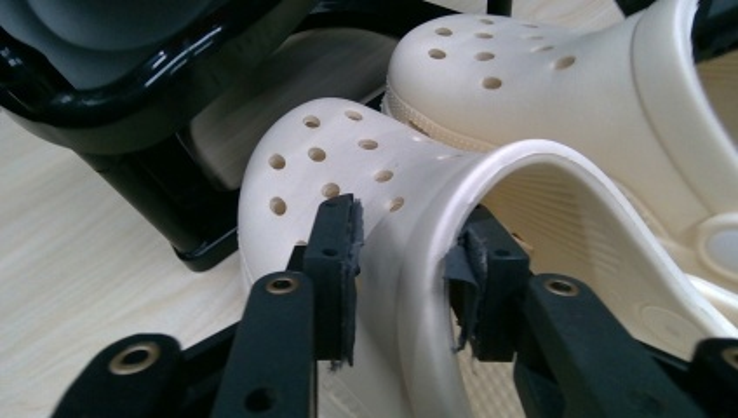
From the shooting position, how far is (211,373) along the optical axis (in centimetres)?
6.4

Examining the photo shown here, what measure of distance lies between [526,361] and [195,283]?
185 mm

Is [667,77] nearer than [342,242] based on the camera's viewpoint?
No

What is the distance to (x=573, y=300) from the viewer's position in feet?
0.21

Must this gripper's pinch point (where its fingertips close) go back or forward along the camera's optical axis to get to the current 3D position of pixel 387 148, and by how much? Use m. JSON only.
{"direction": "forward", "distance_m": 0.022}

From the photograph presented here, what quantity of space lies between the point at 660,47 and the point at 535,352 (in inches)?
3.77

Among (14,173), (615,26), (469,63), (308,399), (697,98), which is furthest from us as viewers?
(14,173)

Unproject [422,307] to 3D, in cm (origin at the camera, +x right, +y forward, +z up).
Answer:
(1.0, 7.3, -1.9)

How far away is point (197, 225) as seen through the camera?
0.20 m

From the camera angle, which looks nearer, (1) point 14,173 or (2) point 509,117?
(2) point 509,117

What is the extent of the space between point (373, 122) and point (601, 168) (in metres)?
0.09

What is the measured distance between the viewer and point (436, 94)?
6.67 inches

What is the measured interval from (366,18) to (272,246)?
0.28m

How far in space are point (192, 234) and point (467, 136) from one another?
14.6 cm

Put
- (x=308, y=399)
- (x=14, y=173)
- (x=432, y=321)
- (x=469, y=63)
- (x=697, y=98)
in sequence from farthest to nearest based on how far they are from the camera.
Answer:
(x=14, y=173) > (x=469, y=63) > (x=697, y=98) > (x=432, y=321) > (x=308, y=399)

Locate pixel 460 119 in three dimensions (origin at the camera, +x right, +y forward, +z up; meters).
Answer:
(0.039, 0.162, 0.039)

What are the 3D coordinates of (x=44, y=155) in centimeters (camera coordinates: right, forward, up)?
(-27.4, 31.6, 4.5)

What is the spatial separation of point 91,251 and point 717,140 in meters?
0.30

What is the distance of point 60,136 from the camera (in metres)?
0.14

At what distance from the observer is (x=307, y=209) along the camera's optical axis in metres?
0.13

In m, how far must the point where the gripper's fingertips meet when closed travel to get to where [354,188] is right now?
0.02

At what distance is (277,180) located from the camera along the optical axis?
0.14 m

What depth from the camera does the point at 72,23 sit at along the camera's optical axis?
0.15 meters

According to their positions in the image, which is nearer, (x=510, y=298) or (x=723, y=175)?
(x=510, y=298)

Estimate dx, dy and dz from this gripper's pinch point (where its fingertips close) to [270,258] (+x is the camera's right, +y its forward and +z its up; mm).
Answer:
(-42, 9, -9)

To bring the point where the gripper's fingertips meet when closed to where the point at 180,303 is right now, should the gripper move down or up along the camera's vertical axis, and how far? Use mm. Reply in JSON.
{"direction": "down", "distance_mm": 43}

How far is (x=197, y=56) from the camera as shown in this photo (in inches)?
5.37
